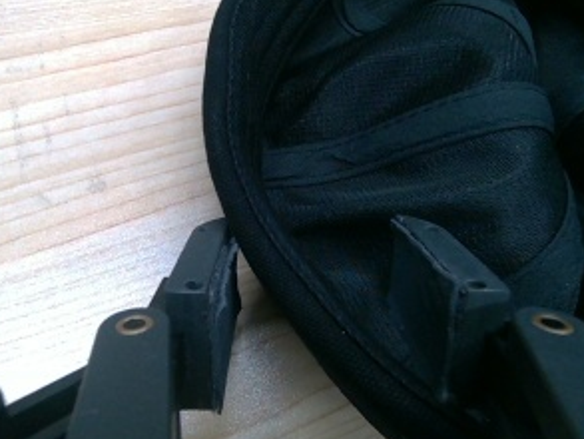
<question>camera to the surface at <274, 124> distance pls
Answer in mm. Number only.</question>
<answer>128</answer>
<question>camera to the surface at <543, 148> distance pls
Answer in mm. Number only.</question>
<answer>106</answer>
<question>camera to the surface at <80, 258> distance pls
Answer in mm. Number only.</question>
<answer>120</answer>
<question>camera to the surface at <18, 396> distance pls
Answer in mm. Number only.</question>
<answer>103</answer>
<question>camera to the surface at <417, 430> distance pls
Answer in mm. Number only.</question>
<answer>72</answer>
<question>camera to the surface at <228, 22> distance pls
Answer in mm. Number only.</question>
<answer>100</answer>
